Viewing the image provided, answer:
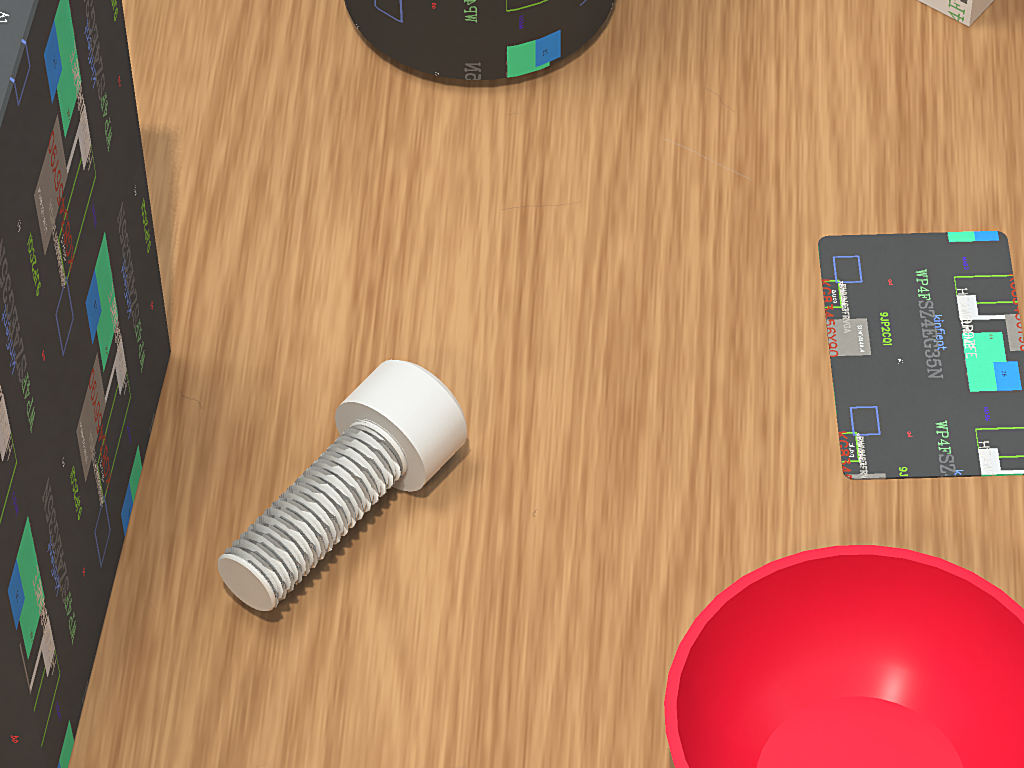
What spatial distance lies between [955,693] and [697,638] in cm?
7.2

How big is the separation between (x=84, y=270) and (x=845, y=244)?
9.64 inches

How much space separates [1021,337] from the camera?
3.173ft

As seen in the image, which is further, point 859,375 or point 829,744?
point 859,375

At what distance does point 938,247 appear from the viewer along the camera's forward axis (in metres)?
0.988

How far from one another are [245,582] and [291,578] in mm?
12

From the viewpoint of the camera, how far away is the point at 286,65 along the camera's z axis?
1.035 metres

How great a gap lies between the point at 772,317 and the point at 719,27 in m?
0.113

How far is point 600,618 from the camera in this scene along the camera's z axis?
2.991 ft

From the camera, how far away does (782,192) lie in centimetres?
100.2

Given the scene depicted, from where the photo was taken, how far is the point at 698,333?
970mm

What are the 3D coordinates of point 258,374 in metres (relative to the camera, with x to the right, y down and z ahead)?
(-0.070, -0.003, 0.963)

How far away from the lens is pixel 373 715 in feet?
2.932

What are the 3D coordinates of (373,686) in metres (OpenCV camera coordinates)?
(-0.036, 0.078, 0.899)

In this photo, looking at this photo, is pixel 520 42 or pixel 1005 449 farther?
pixel 520 42

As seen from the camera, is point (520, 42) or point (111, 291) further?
point (520, 42)

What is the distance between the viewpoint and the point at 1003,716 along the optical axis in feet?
2.868
